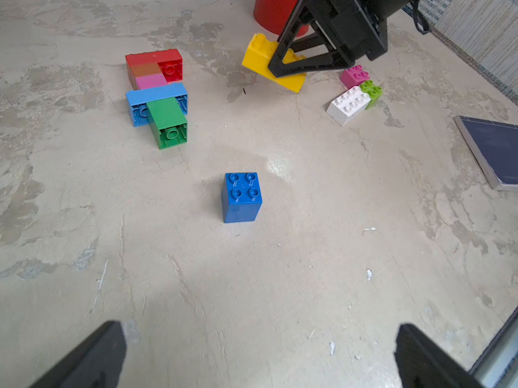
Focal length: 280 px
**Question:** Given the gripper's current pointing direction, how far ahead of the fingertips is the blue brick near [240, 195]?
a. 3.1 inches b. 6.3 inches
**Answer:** b.

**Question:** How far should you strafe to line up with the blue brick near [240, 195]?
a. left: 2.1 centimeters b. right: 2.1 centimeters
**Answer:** a.

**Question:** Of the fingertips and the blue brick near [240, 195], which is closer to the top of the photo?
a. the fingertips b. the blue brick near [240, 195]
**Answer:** b.

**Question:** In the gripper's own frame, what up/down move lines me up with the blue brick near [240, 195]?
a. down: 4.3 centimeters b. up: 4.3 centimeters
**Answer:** a.

